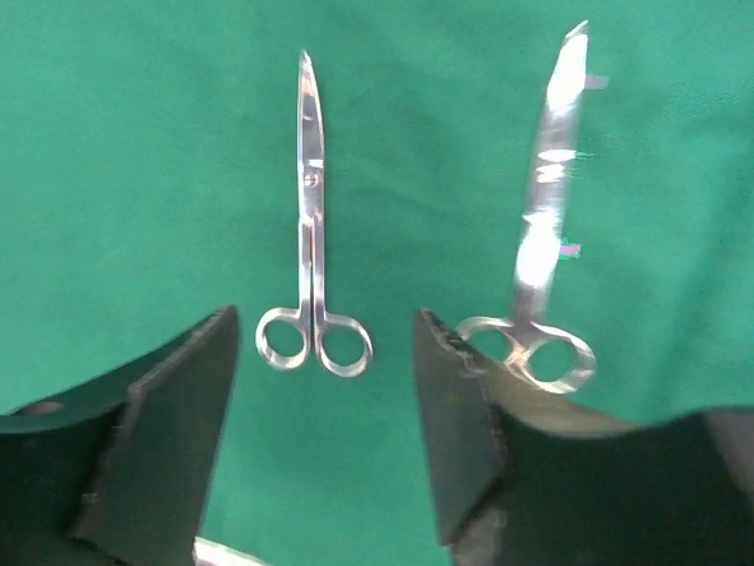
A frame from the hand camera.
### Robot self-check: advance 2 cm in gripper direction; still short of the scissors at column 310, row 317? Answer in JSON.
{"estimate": true}

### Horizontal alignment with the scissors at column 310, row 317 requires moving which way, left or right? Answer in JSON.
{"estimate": "left"}

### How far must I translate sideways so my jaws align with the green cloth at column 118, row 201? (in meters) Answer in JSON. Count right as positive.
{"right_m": -0.103}

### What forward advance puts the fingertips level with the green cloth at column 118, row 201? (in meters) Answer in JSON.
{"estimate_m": 0.091}

